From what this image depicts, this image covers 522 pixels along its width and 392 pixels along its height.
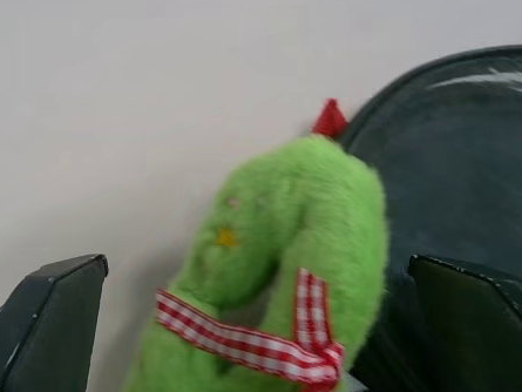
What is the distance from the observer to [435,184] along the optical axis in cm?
13.7

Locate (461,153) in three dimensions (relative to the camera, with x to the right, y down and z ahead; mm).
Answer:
(61, -13, 148)

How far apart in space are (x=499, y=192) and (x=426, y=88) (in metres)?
0.042

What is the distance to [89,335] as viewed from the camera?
97mm

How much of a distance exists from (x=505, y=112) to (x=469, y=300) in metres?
0.096

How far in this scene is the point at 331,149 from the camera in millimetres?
104

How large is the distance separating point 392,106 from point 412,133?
0.011 m

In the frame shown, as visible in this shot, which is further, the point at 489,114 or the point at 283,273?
the point at 489,114

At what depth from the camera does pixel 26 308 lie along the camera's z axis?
2.64 inches

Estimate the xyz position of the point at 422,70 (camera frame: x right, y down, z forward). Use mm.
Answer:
(54, -42, 163)

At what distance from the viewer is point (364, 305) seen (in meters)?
0.084

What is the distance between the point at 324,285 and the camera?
0.085m

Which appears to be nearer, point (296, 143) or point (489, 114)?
point (296, 143)

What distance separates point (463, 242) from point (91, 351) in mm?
96

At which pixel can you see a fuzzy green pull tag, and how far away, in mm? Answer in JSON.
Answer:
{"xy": [275, 300], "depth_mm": 91}

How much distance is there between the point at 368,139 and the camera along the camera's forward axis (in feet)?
0.455

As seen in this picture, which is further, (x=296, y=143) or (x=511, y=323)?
(x=296, y=143)

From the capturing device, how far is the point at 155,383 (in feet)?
0.298
